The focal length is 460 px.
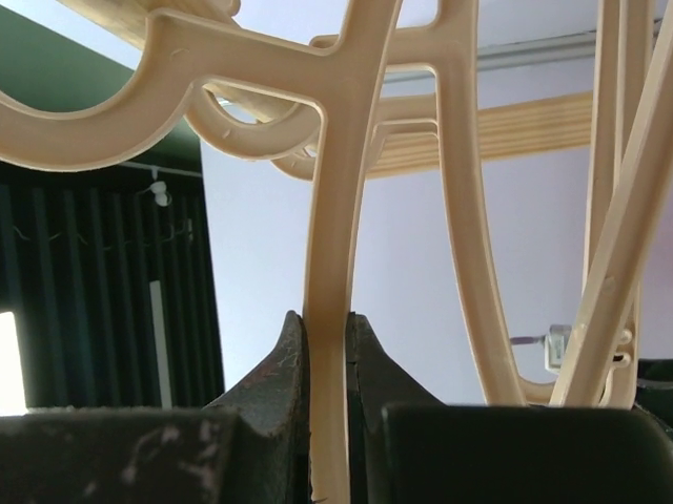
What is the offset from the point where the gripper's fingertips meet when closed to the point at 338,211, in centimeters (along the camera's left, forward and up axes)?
(0.0, -2.5, 3.2)

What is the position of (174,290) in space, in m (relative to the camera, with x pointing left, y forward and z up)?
(0.932, 2.635, -0.221)

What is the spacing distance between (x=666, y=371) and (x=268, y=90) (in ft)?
1.83

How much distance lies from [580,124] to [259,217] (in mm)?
603

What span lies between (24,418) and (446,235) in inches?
31.45

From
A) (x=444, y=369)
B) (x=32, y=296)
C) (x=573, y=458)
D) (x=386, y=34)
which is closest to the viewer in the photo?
(x=573, y=458)

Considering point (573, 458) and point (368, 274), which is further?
point (368, 274)

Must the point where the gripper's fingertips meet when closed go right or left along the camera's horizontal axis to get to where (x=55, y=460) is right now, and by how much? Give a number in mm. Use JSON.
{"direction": "left", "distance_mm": 20}

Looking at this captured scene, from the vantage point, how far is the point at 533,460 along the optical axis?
0.03 metres

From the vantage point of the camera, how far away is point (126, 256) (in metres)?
2.32

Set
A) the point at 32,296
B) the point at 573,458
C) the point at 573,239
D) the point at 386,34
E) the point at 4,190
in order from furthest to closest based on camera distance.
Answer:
the point at 32,296
the point at 4,190
the point at 573,239
the point at 386,34
the point at 573,458

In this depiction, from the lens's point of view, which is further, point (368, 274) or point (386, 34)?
point (368, 274)

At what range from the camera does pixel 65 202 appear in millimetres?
1913

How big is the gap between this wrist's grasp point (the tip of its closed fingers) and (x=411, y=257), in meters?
0.68

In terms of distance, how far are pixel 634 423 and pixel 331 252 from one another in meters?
0.10

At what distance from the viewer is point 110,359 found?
210.9 centimetres

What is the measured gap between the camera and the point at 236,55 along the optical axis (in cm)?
12.1

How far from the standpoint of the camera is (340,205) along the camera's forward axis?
124mm

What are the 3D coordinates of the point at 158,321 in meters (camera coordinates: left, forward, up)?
(0.952, 2.453, -0.374)

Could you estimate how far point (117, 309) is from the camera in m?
2.22

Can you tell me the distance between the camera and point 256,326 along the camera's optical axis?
2.956 feet

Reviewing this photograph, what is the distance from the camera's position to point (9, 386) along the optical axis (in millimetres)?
1615

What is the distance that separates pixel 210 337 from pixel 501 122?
110.96 inches

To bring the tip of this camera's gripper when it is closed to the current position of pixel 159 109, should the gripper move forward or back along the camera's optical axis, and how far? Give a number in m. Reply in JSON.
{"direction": "back", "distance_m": 0.024}

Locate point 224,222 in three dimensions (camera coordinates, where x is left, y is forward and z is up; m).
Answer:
(0.216, 0.889, 0.058)

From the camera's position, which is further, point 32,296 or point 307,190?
point 32,296

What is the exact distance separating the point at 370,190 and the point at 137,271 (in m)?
1.89
